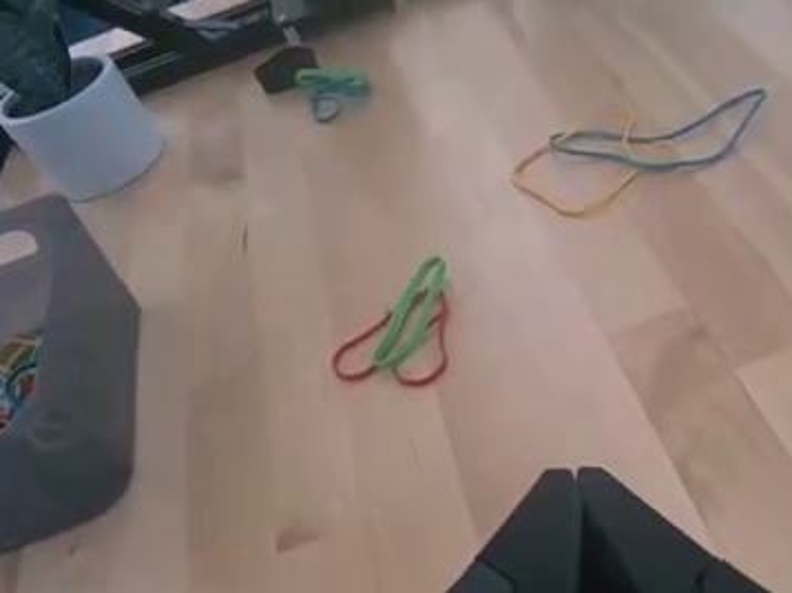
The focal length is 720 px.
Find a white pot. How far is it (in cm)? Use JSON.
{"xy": [89, 140], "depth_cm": 54.9}
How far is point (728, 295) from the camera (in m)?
0.371
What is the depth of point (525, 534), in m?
0.081
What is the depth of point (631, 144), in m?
0.468
